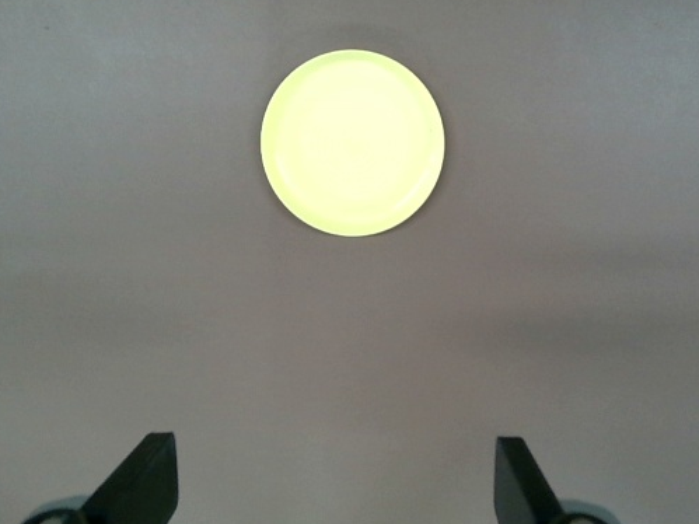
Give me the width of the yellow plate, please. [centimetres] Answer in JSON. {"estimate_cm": 18.4}
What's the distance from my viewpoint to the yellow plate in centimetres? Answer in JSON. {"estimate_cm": 55.9}
